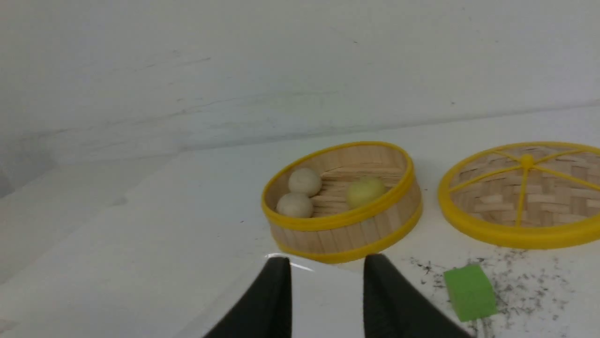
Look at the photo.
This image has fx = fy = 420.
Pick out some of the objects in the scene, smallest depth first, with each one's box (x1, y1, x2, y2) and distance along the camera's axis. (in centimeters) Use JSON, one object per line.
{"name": "green block", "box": [444, 265, 497, 322], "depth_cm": 38.5}
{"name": "round woven basket", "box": [438, 142, 600, 249], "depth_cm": 48.2}
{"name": "round woven basket", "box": [262, 142, 422, 263], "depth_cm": 50.8}
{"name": "yellow-green ball", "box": [346, 177, 387, 209], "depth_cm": 55.2}
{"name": "white ball", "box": [276, 192, 314, 218], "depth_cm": 57.2}
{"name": "white ball", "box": [288, 168, 322, 197], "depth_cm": 62.8}

